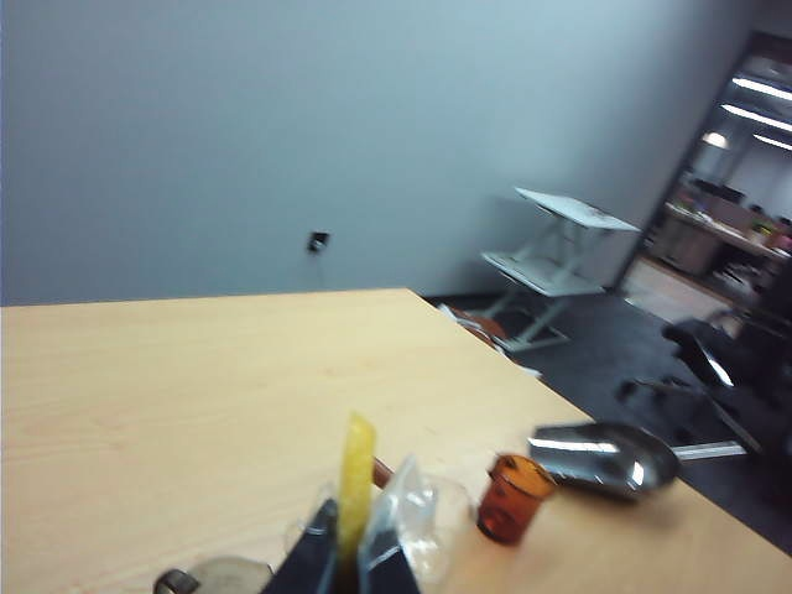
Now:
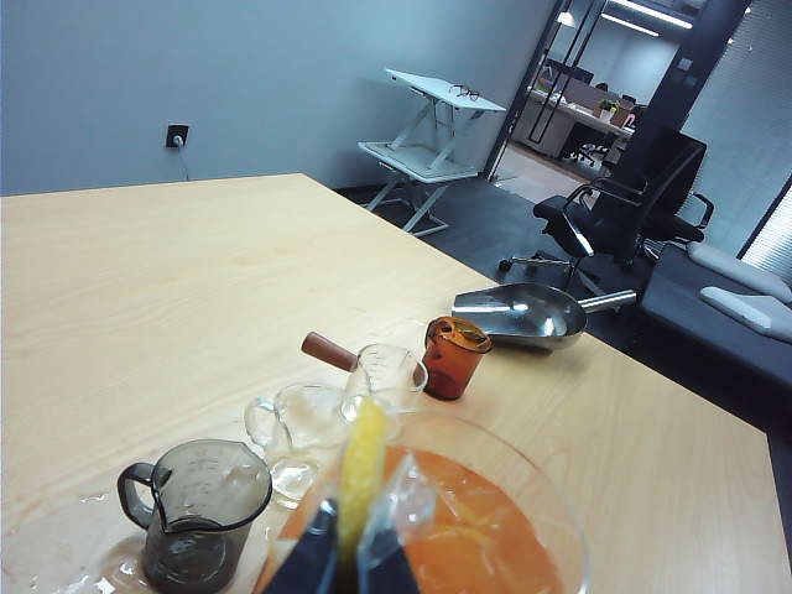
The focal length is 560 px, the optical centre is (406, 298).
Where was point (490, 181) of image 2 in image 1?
[620, 296]
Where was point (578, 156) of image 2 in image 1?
[724, 276]
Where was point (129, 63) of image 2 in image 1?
[284, 179]
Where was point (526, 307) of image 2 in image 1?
[616, 449]
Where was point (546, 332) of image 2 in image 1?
[635, 480]
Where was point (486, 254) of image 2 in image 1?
[608, 372]
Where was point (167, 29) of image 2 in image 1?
[320, 152]
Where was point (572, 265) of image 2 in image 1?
[706, 395]
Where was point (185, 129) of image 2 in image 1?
[323, 236]
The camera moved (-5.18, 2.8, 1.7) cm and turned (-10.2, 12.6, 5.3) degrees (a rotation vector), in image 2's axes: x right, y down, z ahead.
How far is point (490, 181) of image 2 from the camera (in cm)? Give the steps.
Same point in image 1: (620, 296)
Lens distortion: small
With the camera's turn undone = (620, 296) rotated by (10.2, -12.6, -5.3) degrees = (485, 184)
Shift in x = 485 - 490 = -5 px, too small to triangulate
Depth by eye: about 492.3 cm
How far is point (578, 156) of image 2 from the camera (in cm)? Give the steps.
Same point in image 1: (724, 276)
Lens distortion: small
With the camera's turn undone = (724, 276) rotated by (10.2, -12.6, -5.3) degrees = (575, 159)
Shift in x = 575 - 578 = -3 px, too small to triangulate
Depth by eye: about 532.7 cm
